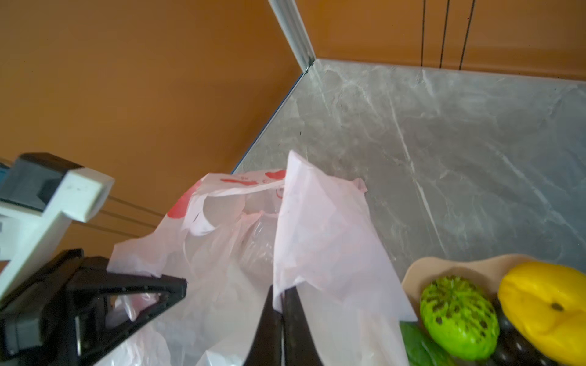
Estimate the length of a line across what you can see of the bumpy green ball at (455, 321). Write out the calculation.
Physical size: about 6.6 cm
Opposite edges: (432, 338), (488, 299)
Size in pixels = sqrt((488 - 432)^2 + (338 - 299)^2) = 68 px
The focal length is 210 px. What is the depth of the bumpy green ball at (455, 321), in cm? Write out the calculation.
Depth = focal length * physical size / size in pixels = 210 * 6.6 / 68 = 20.4 cm
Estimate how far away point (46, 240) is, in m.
0.138
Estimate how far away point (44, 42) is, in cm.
33.1
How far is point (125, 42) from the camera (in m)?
0.393
